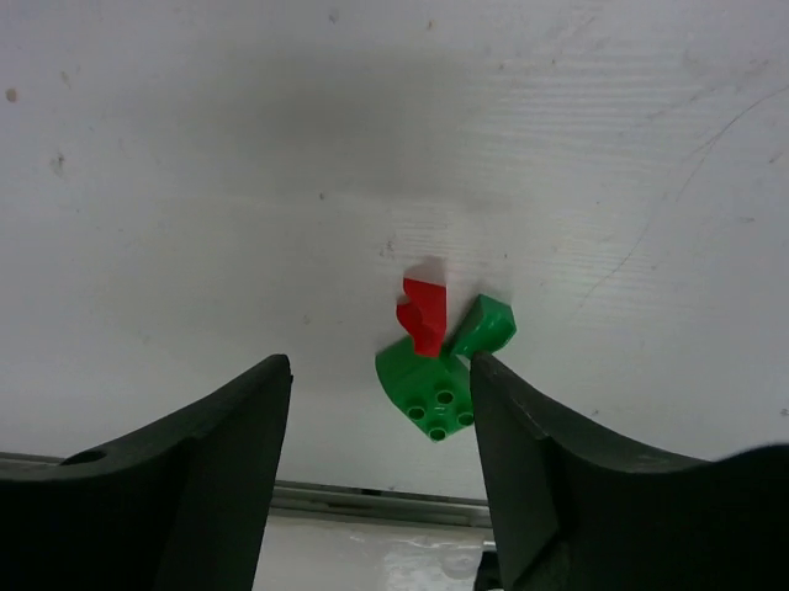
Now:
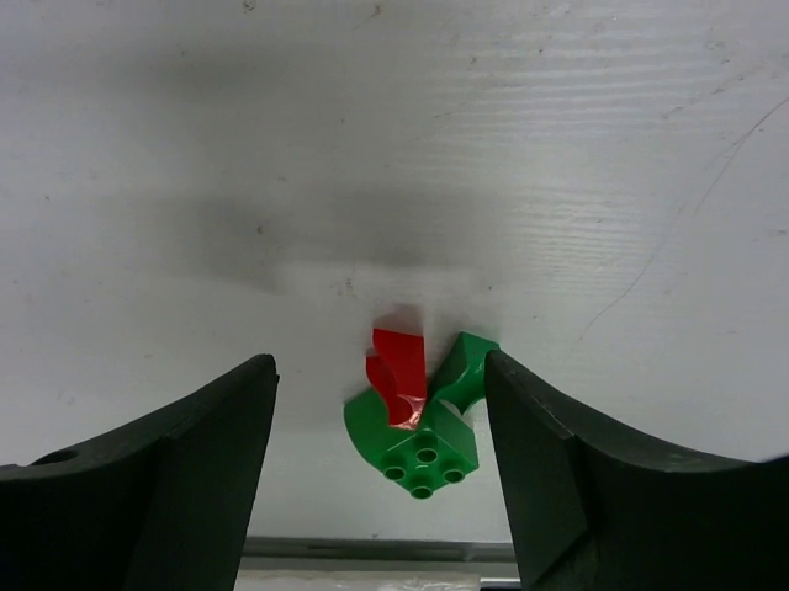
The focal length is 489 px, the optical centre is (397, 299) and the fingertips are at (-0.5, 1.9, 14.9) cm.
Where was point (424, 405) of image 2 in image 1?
[444, 351]
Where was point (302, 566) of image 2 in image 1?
[324, 518]
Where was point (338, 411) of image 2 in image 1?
[370, 363]
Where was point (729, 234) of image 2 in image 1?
[705, 219]
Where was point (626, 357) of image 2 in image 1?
[620, 326]
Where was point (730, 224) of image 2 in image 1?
[706, 210]
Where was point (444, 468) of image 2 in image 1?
[458, 411]
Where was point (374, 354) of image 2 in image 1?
[404, 301]
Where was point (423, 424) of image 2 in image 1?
[443, 365]
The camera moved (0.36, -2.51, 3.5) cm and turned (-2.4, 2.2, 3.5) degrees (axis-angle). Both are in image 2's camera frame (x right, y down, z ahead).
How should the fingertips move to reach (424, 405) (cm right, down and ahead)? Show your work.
Match in image 1: (444, 351)
Lens distortion: small
Without the rotation = (444, 351) rotated by (2.4, -2.2, -3.5) degrees = (427, 328)
Shift in y = 328 - 405 = -77 px
Pixels from centre = 328 - 299 = 29 px
Depth = (focal length * move down - pixels from centre * move ahead) / shift = (489 * (-2.51) - 29 * 3.5) / (-77) = (-1227.39 - 101.5) / (-77) = -1328.89 / (-77) = 17.3 cm
Right of the camera = (x - centre x) * depth / focal length = (424 - 397) * 17.3 / 489 = 1.0 cm
Down from the camera = (y - centre y) * depth / focal length = (405 - 299) * 17.3 / 489 = 3.8 cm
Offset = (right, down, depth) - fingertips = (1.0, 3.8, 17.3) - (-0.5, 1.9, 14.9) = (1.5, 1.9, 2.4) cm
Is that point where the fingertips would close? no
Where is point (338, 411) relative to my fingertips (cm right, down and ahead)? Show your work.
Match in image 1: (370, 363)
Lens distortion: small
Without the rotation = (370, 363) rotated by (2.4, -2.2, -3.5) degrees = (355, 345)
Shift in y = 345 - 411 = -66 px
Pixels from centre = 345 - 299 = 46 px
Depth = (focal length * move down - pixels from centre * move ahead) / shift = (489 * (-2.51) - 46 * 3.5) / (-66) = (-1227.39 - 161) / (-66) = -1388.39 / (-66) = 21.0 cm
Right of the camera = (x - centre x) * depth / focal length = (338 - 397) * 21.0 / 489 = -2.5 cm
Down from the camera = (y - centre y) * depth / focal length = (411 - 299) * 21.0 / 489 = 4.8 cm
Offset = (right, down, depth) - fingertips = (-2.5, 4.8, 21.0) - (-0.5, 1.9, 14.9) = (-2.0, 2.9, 6.1) cm
Is that point where the fingertips would close? no
